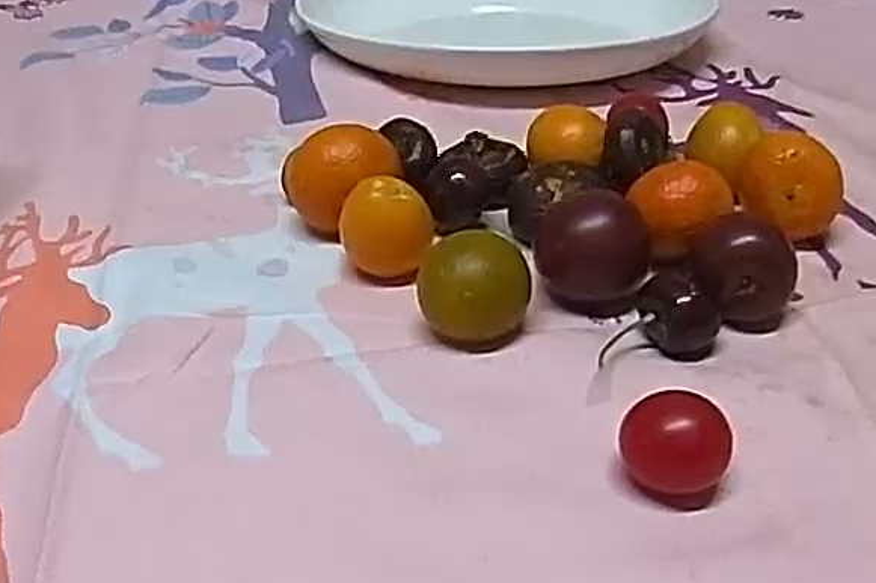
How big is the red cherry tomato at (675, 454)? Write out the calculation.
Real size ≈ 3.0 cm
Edge pixels: (675, 390), (675, 500)
Size in pixels = 500 - 390 = 110 px
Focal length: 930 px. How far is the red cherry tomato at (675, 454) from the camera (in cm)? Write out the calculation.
Depth = focal length × real size / size in pixels = 930 × 3.0 / 110 = 25.4 cm
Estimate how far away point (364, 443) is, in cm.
27.8
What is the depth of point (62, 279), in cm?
36.0
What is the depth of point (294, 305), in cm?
33.5
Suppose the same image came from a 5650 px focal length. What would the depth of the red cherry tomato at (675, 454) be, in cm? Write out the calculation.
Depth = focal length × real size / size in pixels = 5650 × 3.0 / 110 = 154.1 cm
